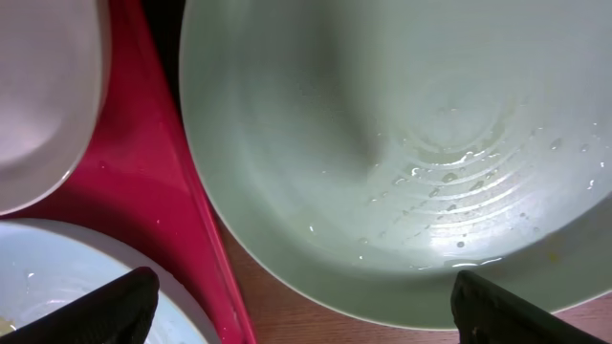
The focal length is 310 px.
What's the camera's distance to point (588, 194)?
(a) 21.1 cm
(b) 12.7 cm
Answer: b
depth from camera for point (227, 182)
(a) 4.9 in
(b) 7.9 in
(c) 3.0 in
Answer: a
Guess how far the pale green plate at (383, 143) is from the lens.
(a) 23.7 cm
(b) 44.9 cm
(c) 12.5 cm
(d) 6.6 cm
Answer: c
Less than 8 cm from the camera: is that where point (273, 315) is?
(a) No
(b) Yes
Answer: a
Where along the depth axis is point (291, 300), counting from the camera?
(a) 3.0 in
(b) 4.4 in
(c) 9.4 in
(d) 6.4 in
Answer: d
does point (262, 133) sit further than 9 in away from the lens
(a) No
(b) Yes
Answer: a
